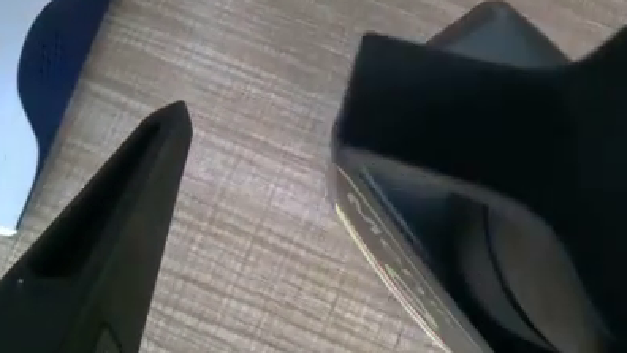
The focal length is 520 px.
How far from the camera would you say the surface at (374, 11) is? 17.8 cm.
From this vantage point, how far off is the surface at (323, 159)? 17.0 cm.
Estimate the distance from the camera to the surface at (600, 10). 17.7 cm.
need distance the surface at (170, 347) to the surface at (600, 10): 18.8 cm.
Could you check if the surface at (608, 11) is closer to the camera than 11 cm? No.
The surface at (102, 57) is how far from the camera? 17.2 cm.
